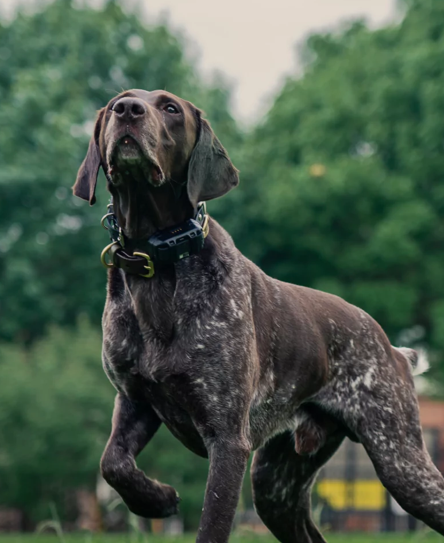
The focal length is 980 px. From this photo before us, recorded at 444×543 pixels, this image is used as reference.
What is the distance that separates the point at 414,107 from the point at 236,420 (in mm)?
18016

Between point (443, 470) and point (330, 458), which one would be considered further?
point (443, 470)

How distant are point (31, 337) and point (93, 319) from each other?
2213mm

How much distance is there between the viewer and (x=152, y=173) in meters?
4.70

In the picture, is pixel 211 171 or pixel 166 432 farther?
pixel 166 432

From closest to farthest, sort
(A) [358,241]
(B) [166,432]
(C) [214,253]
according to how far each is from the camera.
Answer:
(C) [214,253] → (B) [166,432] → (A) [358,241]

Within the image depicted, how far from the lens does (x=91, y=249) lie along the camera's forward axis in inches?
833

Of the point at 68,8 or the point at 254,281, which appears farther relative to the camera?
the point at 68,8

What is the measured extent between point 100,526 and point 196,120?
14131 mm

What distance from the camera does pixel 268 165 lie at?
915 inches

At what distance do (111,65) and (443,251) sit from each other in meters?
9.08

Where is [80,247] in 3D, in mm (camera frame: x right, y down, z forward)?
(-3102, -529, 21572)

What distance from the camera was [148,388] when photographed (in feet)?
15.6

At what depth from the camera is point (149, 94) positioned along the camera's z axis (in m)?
4.96

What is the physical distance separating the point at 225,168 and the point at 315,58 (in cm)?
2265

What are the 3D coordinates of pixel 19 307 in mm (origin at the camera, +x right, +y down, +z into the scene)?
(-4288, 769, 20842)

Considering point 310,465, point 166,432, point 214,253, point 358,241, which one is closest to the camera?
point 214,253

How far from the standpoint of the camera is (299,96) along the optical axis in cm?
2403

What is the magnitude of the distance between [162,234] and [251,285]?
1.91 ft

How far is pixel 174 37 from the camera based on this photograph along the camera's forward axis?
24.4 meters

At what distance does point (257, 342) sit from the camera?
198 inches

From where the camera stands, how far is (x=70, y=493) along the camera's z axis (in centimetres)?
1748

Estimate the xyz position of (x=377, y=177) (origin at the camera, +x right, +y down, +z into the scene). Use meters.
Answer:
(3.26, -1.97, 20.50)
